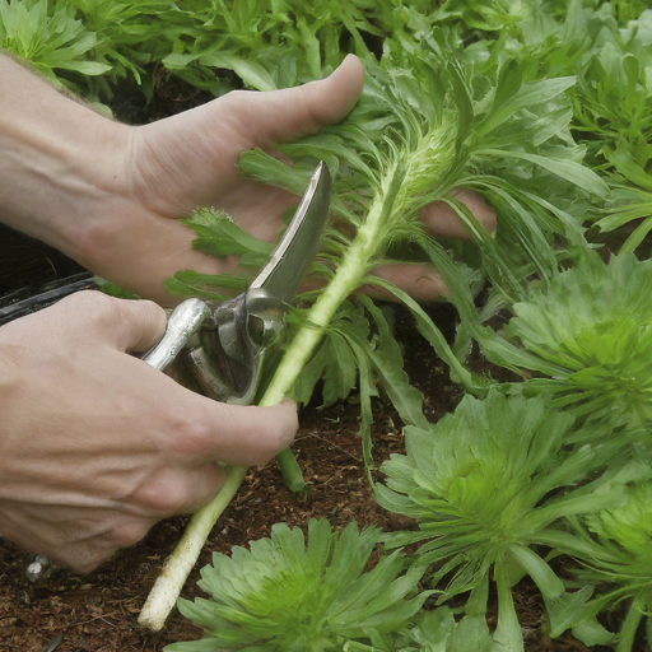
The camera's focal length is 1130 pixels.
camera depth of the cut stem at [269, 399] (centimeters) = 53.3
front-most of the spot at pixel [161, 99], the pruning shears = pruning shears
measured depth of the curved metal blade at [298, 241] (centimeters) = 52.1
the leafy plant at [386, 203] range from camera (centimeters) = 55.3
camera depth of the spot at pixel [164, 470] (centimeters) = 49.3
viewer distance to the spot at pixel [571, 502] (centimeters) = 44.1
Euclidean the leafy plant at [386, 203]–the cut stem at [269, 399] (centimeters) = 11.2
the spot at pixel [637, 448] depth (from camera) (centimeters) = 45.2
